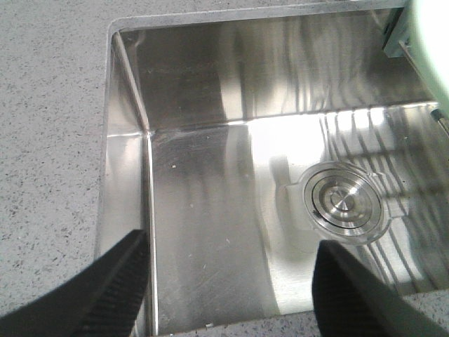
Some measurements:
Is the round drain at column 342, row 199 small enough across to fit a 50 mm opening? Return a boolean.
false
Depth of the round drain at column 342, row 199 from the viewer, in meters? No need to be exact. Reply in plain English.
The distance from the camera to the round drain at column 342, row 199 is 0.51 m.
